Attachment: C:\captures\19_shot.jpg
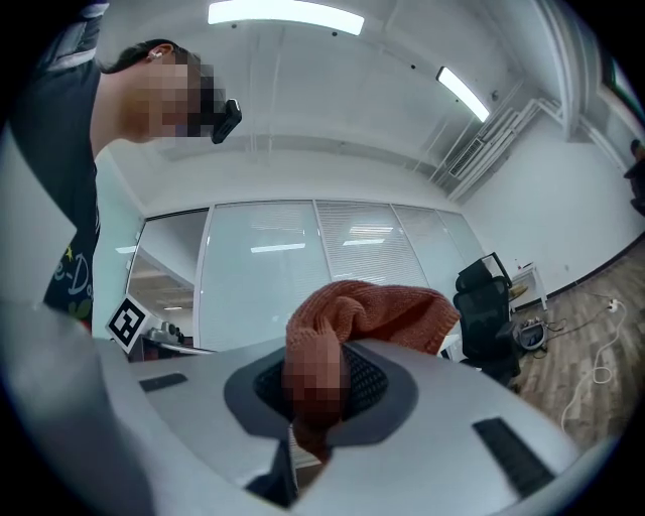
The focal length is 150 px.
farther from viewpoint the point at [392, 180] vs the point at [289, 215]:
the point at [392, 180]
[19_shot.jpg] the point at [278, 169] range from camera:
185 cm
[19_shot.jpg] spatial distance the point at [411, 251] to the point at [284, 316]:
158 cm
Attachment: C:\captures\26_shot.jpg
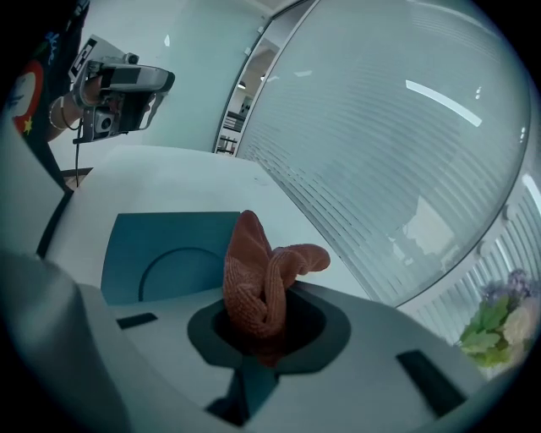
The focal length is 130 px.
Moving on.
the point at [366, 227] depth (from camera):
28 cm
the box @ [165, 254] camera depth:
9 cm
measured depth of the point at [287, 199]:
44 cm
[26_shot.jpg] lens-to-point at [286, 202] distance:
42 cm
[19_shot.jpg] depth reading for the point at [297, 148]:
214 cm
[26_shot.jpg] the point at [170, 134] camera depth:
109 cm
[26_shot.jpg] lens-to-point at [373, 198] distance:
27 cm
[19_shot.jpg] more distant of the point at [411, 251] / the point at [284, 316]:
the point at [411, 251]
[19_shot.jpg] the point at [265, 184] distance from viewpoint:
167 cm
